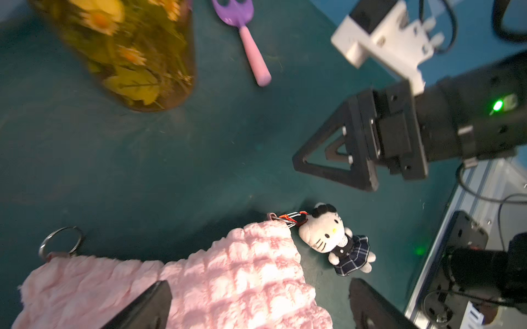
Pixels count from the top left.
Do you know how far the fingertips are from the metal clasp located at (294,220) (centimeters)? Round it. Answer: 19 cm
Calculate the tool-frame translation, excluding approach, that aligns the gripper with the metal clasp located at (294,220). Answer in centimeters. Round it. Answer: 5 cm to the right; 9 cm down
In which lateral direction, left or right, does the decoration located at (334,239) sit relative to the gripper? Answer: Right
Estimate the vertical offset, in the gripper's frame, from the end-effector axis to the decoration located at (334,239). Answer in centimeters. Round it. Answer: 9 cm down
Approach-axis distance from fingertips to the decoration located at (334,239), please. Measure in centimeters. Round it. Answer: 12 cm
